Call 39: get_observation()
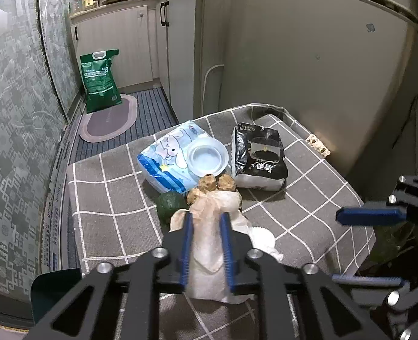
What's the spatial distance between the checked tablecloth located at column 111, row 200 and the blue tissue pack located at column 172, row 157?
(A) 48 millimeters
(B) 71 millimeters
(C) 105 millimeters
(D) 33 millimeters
(B)
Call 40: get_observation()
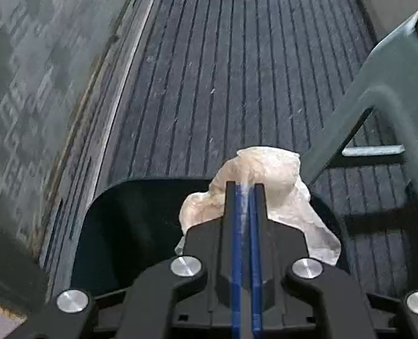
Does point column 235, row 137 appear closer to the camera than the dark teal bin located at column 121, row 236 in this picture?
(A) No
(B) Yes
(A)
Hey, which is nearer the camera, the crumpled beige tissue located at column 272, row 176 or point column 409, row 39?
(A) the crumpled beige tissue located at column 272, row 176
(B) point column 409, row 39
(A)
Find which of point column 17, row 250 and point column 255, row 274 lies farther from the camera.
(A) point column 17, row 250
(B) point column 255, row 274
(A)
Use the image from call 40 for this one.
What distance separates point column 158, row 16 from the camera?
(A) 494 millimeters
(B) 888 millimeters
(B)
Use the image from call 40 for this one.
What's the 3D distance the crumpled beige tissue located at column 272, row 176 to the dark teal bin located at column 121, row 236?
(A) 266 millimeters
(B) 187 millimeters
(A)
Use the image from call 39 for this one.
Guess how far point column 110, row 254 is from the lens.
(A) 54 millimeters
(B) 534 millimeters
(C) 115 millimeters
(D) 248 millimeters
(C)
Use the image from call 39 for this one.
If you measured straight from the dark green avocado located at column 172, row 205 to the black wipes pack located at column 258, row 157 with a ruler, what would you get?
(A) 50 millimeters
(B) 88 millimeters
(B)
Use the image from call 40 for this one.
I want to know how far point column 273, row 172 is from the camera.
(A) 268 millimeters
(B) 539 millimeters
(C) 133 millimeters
(C)
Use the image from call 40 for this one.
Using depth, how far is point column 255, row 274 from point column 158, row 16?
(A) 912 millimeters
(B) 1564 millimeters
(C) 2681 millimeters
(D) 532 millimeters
(A)
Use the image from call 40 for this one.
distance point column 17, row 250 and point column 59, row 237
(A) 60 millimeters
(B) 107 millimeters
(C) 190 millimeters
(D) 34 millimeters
(B)
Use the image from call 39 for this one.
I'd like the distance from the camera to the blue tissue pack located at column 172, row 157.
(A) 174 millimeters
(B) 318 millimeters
(A)
